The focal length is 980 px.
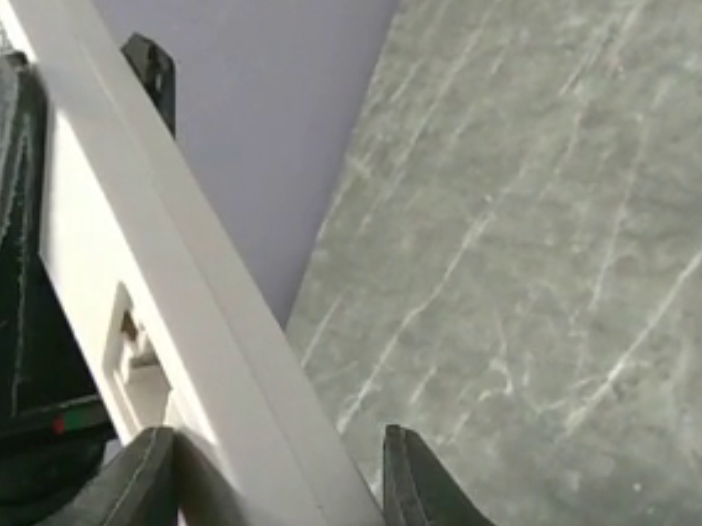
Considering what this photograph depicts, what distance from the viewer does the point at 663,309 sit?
37.4cm

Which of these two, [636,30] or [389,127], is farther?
[389,127]

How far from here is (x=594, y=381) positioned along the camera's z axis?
39.7 centimetres

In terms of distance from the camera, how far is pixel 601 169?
0.427m

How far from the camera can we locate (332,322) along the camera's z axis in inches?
24.52

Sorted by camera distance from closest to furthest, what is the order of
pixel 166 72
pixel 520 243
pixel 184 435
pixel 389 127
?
pixel 184 435 < pixel 166 72 < pixel 520 243 < pixel 389 127

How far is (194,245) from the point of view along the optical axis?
0.502 feet

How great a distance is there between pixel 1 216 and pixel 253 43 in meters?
0.495

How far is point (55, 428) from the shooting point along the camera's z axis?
220 millimetres

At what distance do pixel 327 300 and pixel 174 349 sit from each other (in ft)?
1.637

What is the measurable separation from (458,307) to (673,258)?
0.143 metres

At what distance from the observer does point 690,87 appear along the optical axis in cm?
39.2

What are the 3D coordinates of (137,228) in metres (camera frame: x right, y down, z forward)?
(-0.034, -0.005, 0.154)

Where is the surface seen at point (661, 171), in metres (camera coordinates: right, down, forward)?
(0.123, -0.036, 0.395)

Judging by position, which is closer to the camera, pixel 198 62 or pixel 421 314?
pixel 421 314

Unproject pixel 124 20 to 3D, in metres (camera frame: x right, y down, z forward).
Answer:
(-0.145, -0.154, 0.626)

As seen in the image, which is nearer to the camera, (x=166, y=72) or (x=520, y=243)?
(x=166, y=72)

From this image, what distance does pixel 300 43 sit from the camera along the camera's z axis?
2.197 ft

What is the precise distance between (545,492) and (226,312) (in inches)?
11.58

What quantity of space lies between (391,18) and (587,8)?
0.790 ft

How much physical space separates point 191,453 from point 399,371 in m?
0.402

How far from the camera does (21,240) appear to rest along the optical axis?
187mm

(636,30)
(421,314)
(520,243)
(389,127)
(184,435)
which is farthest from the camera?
(389,127)
